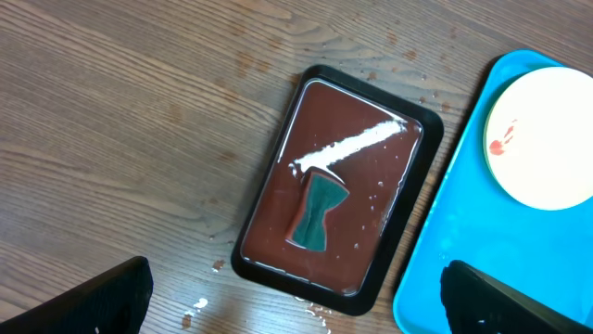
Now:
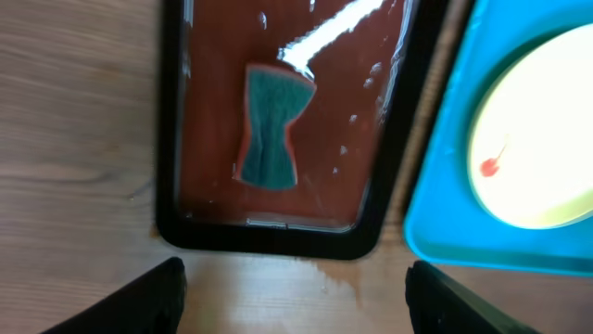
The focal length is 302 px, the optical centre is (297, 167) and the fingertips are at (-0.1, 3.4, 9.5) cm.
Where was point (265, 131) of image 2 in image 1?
[314, 211]
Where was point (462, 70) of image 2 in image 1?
[439, 200]
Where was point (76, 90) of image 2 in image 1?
[207, 163]
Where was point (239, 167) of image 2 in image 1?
[291, 230]
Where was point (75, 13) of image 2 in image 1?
[224, 125]
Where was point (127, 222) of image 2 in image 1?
[202, 253]
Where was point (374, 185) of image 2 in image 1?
[375, 265]
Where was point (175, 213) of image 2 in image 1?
[239, 254]
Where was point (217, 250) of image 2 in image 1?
[262, 284]
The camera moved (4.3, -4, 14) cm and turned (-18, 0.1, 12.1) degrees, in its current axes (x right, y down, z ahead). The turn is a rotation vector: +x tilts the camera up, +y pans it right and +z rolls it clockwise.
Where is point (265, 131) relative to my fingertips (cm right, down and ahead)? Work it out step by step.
Same point in image 1: (314, 211)
Lens distortion: small
Without the rotation = (314, 211) rotated by (18, -0.1, -12.1) degrees = (312, 111)
Disparity in x = 312 - 265 = 47 px
Pixels from centre = 312 - 297 = 15 px
Depth = (focal length * move right - pixels from centre * move ahead) / disparity = (302 * 4.3 - 15 * 14) / 47 = (1298.6 - 210) / 47 = 1088.6 / 47 = 23.2 cm
Right of the camera = (x - centre x) * depth / focal length = (265 - 297) * 23.2 / 302 = -2.5 cm
Down from the camera = (y - centre y) * depth / focal length = (131 - 167) * 23.2 / 302 = -2.8 cm
Offset = (right, down, depth) - fingertips = (-2.5, -2.8, 23.2) - (-0.1, 3.4, 9.5) = (-2.4, -6.2, 13.7) cm
If I closed now, would that point be between the fingertips? no
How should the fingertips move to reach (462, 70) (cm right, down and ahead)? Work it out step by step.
Same point in image 1: (439, 200)
Lens distortion: small
Without the rotation = (439, 200) rotated by (18, -0.1, -12.1) degrees = (436, 73)
Disparity in x = 436 - 462 = -26 px
Pixels from centre = 436 - 297 = 139 px
Depth = (focal length * move right - pixels from centre * move ahead) / disparity = (302 * 4.3 - 139 * 14) / (-26) = (1298.6 - 1946) / (-26) = -647.4 / (-26) = 24.9 cm
Right of the camera: about 13.7 cm
Down from the camera: about -8.2 cm
Offset = (right, down, depth) - fingertips = (13.7, -8.2, 24.9) - (-0.1, 3.4, 9.5) = (13.8, -11.6, 15.4) cm
If I closed now, would that point be between the fingertips? no
